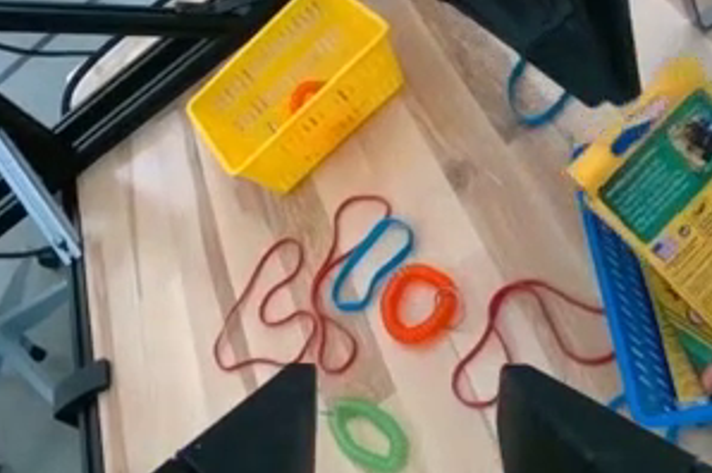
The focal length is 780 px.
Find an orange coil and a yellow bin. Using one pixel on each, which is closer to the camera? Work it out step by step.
Orange coil: pixel (416, 273), depth ≈ 48.9 cm
Yellow bin: pixel (273, 151), depth ≈ 55.6 cm
Comparison: 48.9 < 55.6
Closer to the camera: orange coil
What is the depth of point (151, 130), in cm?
74.3
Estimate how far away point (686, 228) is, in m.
0.349
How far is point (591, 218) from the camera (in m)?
0.380
